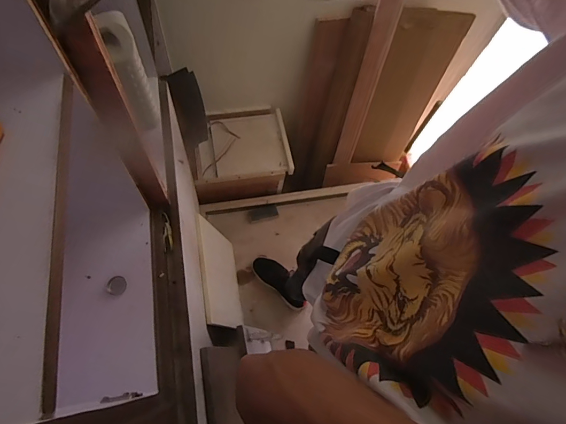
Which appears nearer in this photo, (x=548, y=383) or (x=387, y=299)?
(x=548, y=383)

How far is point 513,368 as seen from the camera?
0.614 feet

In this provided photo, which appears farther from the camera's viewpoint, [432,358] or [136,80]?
[136,80]

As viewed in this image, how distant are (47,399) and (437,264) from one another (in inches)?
11.87

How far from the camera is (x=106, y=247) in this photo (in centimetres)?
62.0

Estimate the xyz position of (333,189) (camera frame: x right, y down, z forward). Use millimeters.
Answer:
(209, -93, 1509)

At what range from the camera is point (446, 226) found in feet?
0.848

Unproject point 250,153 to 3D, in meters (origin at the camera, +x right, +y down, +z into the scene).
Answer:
(-0.140, -0.248, 1.486)

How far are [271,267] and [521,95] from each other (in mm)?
1207

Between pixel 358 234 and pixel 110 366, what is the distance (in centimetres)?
46.4

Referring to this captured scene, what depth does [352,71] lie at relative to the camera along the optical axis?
1.366 meters

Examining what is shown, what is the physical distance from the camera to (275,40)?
50.29 inches

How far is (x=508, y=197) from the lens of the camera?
0.215 meters

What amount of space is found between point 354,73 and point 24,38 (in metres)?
1.237

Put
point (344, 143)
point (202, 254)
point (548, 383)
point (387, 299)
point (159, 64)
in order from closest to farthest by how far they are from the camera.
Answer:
point (548, 383) → point (387, 299) → point (202, 254) → point (159, 64) → point (344, 143)

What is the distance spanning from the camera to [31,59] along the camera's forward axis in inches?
12.51

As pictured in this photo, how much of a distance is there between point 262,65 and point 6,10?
1.147m

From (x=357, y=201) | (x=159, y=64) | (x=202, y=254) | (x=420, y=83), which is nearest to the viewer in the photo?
(x=357, y=201)

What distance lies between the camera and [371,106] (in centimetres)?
147.8

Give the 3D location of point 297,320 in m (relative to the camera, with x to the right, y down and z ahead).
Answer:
(0.051, 0.416, 1.353)

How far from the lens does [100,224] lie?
2.043 feet

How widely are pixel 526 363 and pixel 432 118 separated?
65.18 inches
